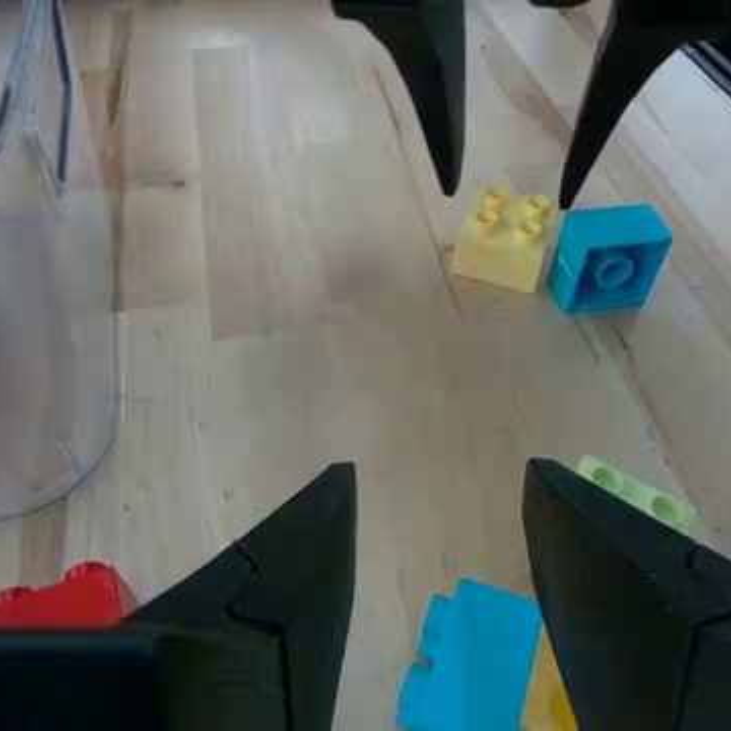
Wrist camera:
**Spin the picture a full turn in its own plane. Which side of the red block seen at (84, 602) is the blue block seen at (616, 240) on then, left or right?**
right

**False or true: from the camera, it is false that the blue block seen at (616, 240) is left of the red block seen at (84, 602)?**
true

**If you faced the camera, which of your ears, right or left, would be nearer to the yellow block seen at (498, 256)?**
left

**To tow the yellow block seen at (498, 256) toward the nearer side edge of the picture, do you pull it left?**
no

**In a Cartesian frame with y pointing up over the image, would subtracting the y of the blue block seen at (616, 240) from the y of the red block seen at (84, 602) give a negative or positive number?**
negative

